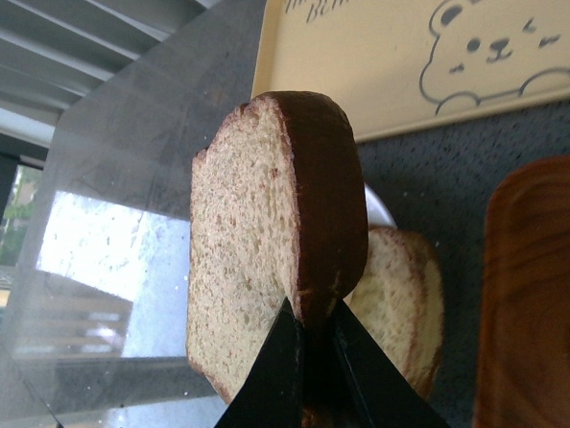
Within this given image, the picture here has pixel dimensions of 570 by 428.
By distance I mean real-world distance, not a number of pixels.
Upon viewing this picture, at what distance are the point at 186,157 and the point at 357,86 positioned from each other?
0.270m

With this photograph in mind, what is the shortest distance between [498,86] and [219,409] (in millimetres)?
338

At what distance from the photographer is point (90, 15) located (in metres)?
0.640

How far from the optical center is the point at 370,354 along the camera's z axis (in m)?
0.074

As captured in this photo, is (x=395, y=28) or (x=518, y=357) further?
(x=395, y=28)

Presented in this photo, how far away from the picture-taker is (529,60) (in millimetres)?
225

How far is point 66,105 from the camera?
1.027 metres

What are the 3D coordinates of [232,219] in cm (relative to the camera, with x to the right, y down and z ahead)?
(-1.8, 0.2, 13.2)

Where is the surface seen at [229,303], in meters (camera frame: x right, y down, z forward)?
(-0.019, 0.031, 0.133)

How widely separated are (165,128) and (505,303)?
20.10 inches

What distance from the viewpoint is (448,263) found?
9.06 inches

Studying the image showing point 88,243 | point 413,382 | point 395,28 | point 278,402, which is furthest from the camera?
point 88,243

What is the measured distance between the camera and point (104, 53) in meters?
0.755

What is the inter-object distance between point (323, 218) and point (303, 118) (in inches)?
1.04

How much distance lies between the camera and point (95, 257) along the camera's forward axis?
0.654 m

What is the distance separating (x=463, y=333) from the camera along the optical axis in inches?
8.40

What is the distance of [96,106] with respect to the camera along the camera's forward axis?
2.838 ft

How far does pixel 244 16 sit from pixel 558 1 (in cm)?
36.8

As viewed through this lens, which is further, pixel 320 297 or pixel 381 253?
pixel 381 253

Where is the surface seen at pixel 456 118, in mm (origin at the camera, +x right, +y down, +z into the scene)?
(110, -61, 245)

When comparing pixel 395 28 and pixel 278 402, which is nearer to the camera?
pixel 278 402

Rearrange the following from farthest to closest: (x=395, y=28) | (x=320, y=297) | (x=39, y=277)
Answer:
1. (x=39, y=277)
2. (x=395, y=28)
3. (x=320, y=297)

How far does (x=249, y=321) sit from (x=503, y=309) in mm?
152
